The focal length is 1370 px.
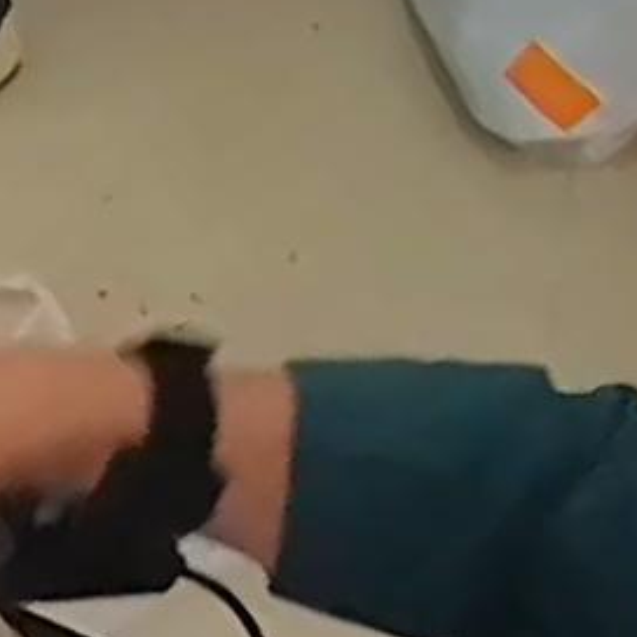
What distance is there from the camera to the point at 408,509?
0.426m

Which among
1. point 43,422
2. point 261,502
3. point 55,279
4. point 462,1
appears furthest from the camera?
point 462,1

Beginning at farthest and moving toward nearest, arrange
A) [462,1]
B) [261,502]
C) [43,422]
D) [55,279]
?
[462,1] > [55,279] > [261,502] > [43,422]

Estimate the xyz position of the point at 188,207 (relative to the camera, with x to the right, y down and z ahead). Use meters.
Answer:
(-0.103, -0.088, 1.083)

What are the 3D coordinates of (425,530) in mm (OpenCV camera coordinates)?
(31, 63, 425)

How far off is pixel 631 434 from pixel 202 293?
0.685 meters

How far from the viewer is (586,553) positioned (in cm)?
40.9

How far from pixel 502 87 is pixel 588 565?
0.795 metres

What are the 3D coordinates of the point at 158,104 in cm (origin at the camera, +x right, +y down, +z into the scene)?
(-13.2, -17.6, 111.1)

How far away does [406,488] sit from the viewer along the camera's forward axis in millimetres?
426

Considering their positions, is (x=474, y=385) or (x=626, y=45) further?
(x=626, y=45)

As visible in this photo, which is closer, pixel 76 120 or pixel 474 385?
pixel 474 385

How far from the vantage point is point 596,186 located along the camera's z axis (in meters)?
1.190

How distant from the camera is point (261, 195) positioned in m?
1.084

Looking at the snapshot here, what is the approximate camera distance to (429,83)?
124.3cm

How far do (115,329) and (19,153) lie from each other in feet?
0.527

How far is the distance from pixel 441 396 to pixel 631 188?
79.7cm

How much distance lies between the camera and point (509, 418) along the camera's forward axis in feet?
1.419

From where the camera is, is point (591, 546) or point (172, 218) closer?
point (591, 546)

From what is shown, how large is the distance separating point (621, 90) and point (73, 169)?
48.1cm

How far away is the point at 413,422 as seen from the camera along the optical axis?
43.2 centimetres

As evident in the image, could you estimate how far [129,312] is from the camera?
1.087 m

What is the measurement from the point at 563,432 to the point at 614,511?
31 mm
